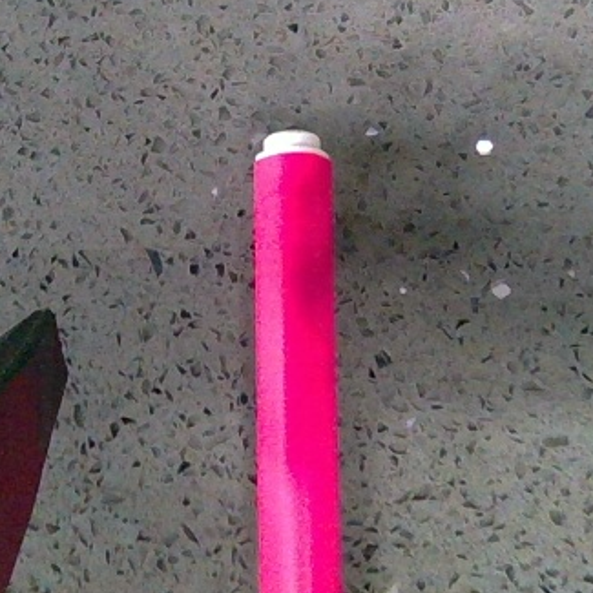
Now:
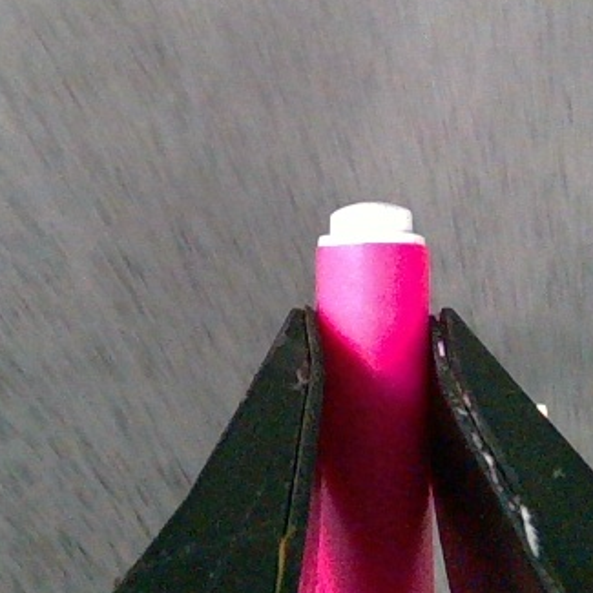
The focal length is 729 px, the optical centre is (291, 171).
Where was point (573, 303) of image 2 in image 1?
[517, 1]
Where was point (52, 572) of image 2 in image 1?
out of view
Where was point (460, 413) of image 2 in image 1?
on the gripper
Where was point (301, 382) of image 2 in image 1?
on the gripper
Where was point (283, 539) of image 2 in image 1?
on the gripper
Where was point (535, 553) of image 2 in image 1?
on the gripper
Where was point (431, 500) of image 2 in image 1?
on the gripper
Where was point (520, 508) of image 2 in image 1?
on the gripper
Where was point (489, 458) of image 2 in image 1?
on the gripper
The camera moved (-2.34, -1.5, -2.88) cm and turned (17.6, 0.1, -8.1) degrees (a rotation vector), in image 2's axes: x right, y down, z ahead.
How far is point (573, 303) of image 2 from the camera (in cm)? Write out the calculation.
Match in image 1: (517, 1)
Lens distortion: small
Without the rotation = (517, 1) rotated by (-17.6, -0.1, 8.1) degrees = (517, 260)
Disparity in x = 517 - 573 = -56 px
Pixels from centre = 517 - 291 = 226 px
Depth = (focal length * move right - pixels from centre * move ahead) / disparity = (729 * (-2.34) - 226 * (-2.88)) / (-56) = (-1705.86 - (-650.88)) / (-56) = -1054.98 / (-56) = 18.8 cm
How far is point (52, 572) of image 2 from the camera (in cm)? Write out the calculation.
Match in image 1: out of view, so can't triangulate
Depth by eye: about 15.4 cm
